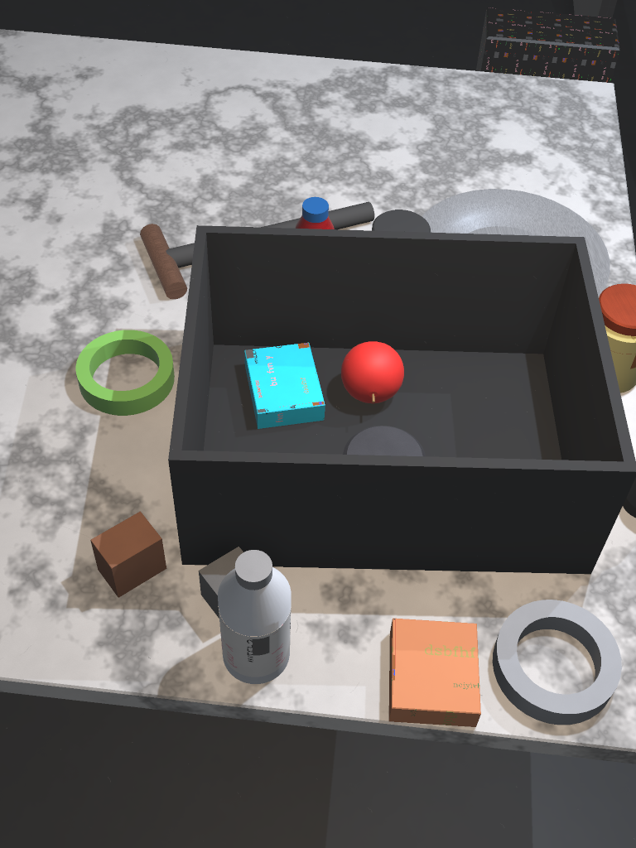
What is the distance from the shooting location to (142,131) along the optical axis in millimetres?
1445

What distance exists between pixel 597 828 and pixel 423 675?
936 millimetres

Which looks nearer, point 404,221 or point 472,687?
point 472,687

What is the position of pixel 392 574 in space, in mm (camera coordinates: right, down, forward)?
(72, 146, 1016)

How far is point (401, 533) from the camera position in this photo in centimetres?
96.9

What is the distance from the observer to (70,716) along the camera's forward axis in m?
1.760

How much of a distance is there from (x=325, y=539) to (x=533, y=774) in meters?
0.949

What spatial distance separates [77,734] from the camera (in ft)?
5.712

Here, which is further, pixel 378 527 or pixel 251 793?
pixel 251 793

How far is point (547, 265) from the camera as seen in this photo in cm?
109.5

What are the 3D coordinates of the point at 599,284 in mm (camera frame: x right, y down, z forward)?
(338, -167, 1252)

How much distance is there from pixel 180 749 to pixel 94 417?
0.815 meters

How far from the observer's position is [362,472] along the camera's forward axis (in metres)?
0.894

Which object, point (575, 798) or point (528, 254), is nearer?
point (528, 254)

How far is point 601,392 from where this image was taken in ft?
3.175

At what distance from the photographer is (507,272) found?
1104 millimetres

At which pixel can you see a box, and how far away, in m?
(284, 385), 1.123 m

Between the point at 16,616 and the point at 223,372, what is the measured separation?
1.160 feet

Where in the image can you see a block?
[129, 554]
